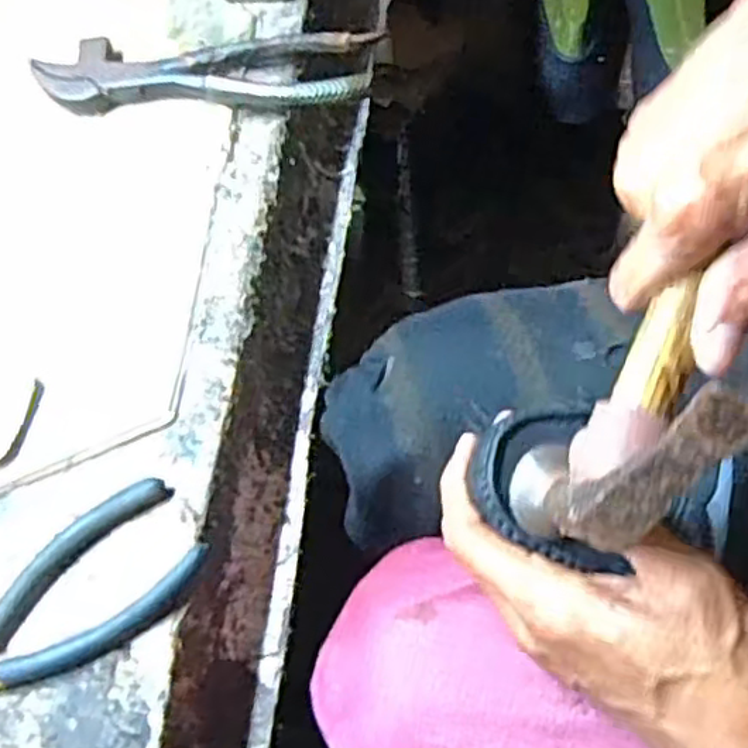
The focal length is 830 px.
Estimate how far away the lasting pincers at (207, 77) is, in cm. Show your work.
Opposite edges: (32, 77), (375, 68)
Actual span ≈ 18.7 cm
Span in the image = sqrt((375 - 32)^2 + (77 - 68)^2) = 343 px
Depth = focal length * actual span / span in the image = 830 * 18.7 / 343 = 45.3 cm
